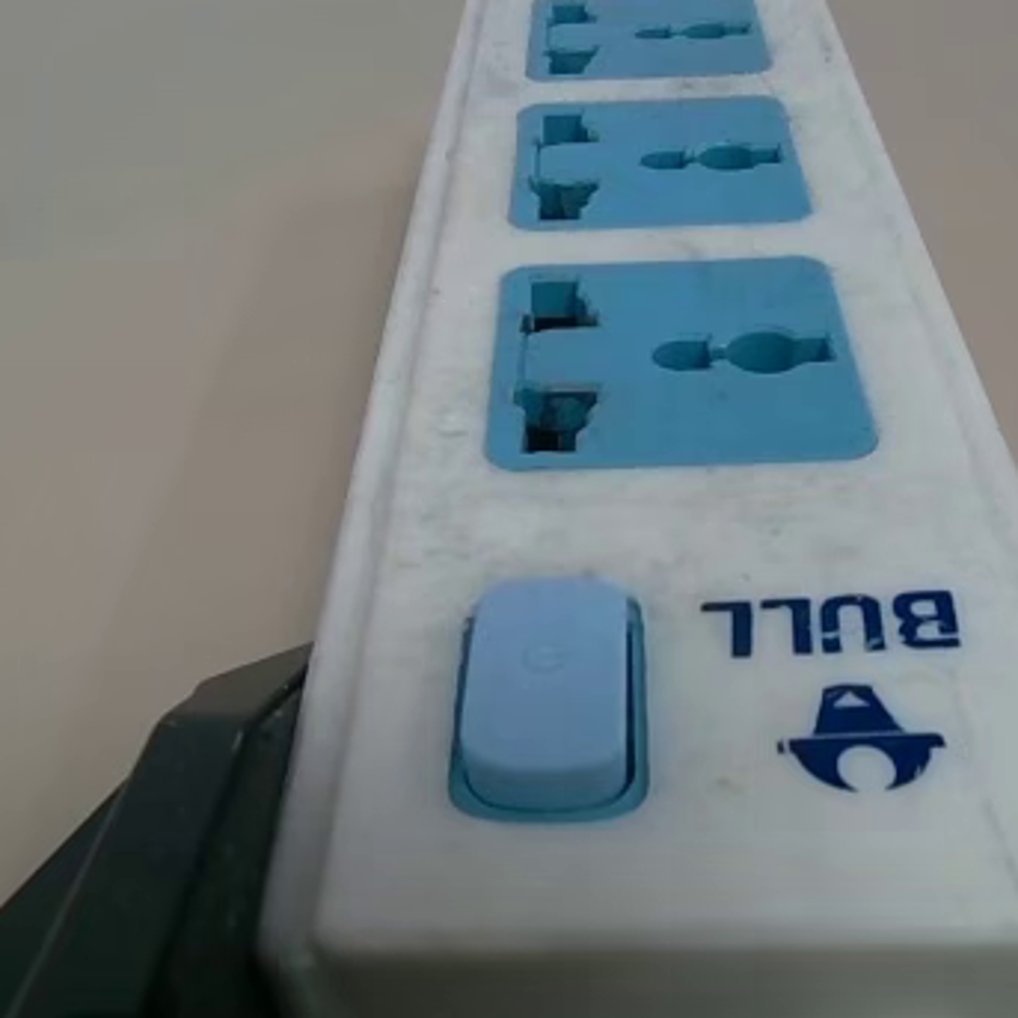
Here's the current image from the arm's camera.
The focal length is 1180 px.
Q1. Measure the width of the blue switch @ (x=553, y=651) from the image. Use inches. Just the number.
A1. 0.4

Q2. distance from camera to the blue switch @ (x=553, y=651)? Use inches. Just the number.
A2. 3.0

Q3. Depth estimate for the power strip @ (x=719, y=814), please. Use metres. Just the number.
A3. 0.070

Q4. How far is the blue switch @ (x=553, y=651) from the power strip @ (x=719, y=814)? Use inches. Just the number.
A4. 0.6

